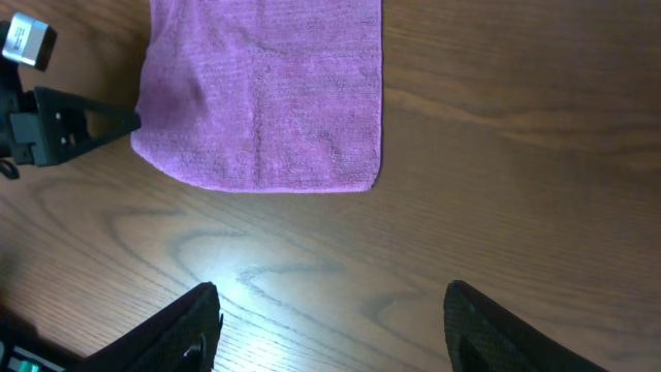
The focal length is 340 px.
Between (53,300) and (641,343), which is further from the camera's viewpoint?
(53,300)

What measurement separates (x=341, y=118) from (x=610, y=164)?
270mm

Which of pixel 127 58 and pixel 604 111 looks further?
pixel 127 58

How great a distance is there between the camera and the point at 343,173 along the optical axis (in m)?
0.361

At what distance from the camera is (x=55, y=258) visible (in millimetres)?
415

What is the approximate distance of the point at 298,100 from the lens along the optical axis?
376mm

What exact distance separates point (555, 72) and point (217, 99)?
0.367 m

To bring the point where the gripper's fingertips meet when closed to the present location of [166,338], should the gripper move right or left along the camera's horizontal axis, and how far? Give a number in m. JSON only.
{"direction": "left", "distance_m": 0.032}

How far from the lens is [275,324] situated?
36.2 centimetres

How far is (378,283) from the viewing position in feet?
1.143

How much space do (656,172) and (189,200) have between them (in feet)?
1.578

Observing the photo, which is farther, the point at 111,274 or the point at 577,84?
the point at 111,274

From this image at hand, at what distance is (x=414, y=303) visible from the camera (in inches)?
13.42

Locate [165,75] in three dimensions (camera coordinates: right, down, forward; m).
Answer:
(-0.198, -0.133, 0.409)

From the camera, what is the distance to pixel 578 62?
13.20 inches

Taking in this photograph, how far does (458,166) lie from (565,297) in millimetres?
160

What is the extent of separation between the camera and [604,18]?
0.335 metres

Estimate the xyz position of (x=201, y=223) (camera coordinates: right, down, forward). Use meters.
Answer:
(-0.145, 0.045, 0.386)

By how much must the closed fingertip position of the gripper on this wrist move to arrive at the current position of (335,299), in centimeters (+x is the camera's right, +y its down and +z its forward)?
(0.8, 8.6, 25.9)

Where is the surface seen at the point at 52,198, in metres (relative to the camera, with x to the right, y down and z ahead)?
(-0.351, 0.018, 0.423)

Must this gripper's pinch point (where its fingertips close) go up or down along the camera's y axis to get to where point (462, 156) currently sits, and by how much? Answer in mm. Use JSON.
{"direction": "up", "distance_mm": 64}

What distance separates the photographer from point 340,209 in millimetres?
362

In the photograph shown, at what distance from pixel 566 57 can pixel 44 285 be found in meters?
0.653

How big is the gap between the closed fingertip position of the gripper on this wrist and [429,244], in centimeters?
27.1

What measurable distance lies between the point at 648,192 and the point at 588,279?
0.100m
